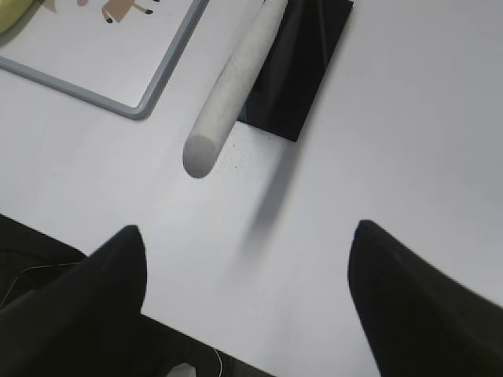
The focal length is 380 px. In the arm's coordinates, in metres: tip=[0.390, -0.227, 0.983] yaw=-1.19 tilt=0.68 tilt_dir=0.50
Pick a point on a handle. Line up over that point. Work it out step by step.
Handle: pixel (232, 82)
Going straight down, the gripper lands at: (270, 265)
Gap right in the image ≈ -0.013 m
Gap up in the image ≈ 0.091 m
Image right, in the arm's axes = (cos(yaw), sin(yaw)) = (cos(-1.19), sin(-1.19)) = (0.372, -0.928)
Image up, in the arm's axes = (-sin(yaw), cos(yaw)) = (0.928, 0.372)
Move = gap right × image right + gap up × image up = -0.013 × (0.372, -0.928) + 0.091 × (0.928, 0.372) = (0.080, 0.046) m
Target = tip + move = (0.390, -0.227) + (0.080, 0.046) = (0.470, -0.181) m
Distance to move = √(0.080² + 0.046²) = 0.092 m
Already lined up (within 0.02 m)? 0.092 ≥ 0.02, so no
